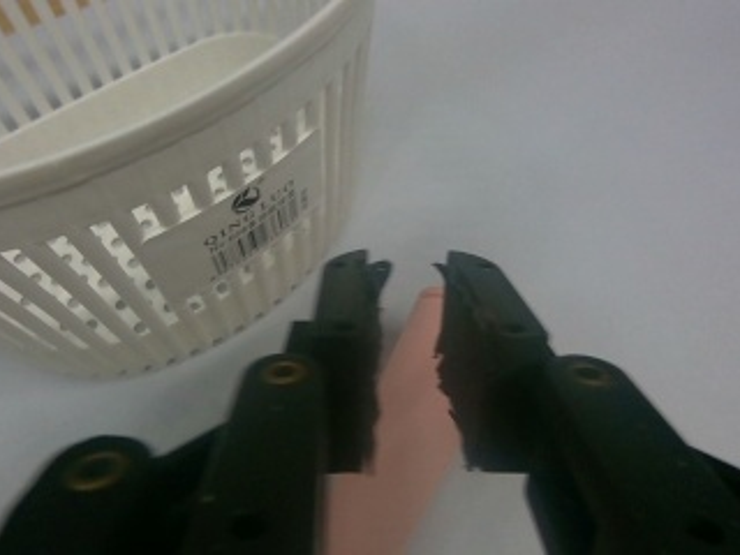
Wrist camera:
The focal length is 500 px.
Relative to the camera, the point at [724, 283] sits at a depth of one hundred ninety millimetres.
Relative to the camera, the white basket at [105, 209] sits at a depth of ninety millimetres.
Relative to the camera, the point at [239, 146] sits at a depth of one hundred millimetres.
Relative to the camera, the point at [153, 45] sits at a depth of two hundred forty-five millimetres.
